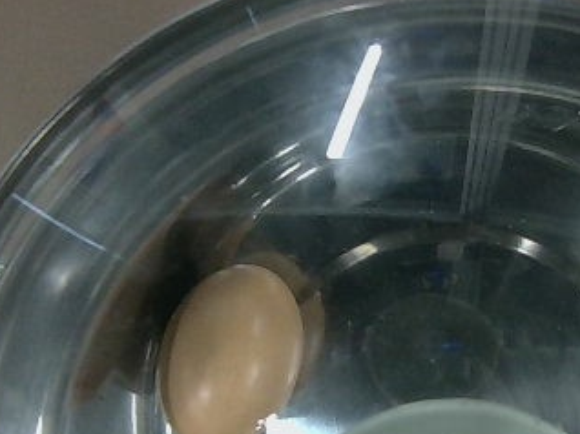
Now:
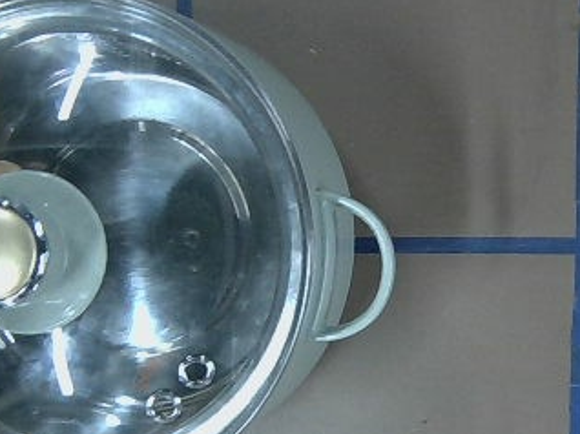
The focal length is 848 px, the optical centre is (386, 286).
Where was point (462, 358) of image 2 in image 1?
out of view
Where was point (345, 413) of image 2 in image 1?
out of view
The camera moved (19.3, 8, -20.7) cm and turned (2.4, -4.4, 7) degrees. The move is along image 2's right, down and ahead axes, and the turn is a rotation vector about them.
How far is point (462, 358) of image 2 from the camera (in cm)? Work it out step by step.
Match in image 1: out of view, so can't triangulate
Depth by eye ≈ 52.1 cm
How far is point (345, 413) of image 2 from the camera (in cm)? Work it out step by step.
Match in image 1: out of view, so can't triangulate
Depth by eye ≈ 53.1 cm
